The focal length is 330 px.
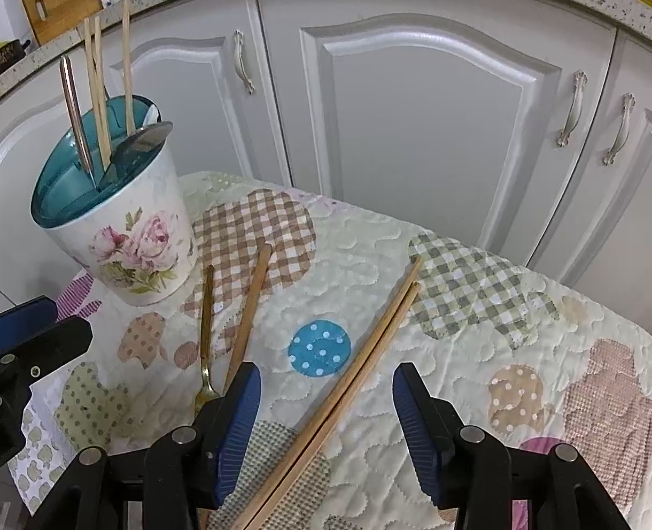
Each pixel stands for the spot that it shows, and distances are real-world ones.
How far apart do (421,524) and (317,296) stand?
0.171 m

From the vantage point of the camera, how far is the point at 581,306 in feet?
0.682

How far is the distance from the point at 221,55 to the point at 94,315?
0.411 m

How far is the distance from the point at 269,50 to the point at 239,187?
0.236m

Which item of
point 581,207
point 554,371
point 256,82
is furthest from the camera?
point 256,82

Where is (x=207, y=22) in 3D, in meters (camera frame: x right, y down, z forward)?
(-0.173, -0.368, 0.371)

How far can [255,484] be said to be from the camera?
0.159 meters

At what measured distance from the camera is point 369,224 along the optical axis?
0.918ft

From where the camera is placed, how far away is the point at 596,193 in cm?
33.9

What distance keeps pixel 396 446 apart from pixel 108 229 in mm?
223

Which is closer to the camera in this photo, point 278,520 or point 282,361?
point 278,520

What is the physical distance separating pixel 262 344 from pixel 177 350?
0.220 ft

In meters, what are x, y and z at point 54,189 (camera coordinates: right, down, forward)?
(-0.220, -0.067, 0.196)

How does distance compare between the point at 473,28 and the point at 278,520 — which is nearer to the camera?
the point at 278,520

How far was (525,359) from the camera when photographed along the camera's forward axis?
0.192m

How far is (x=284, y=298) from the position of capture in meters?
0.242

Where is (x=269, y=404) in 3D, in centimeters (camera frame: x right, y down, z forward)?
(-3.6, 8.7, 19.2)

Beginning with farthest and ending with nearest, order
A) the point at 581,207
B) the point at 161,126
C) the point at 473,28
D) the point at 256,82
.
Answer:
1. the point at 256,82
2. the point at 581,207
3. the point at 473,28
4. the point at 161,126

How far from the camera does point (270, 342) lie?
0.724ft

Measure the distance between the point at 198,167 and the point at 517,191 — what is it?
0.611 metres

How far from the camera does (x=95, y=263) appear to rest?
193 millimetres

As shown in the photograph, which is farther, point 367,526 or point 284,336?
point 284,336

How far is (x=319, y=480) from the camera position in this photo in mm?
160
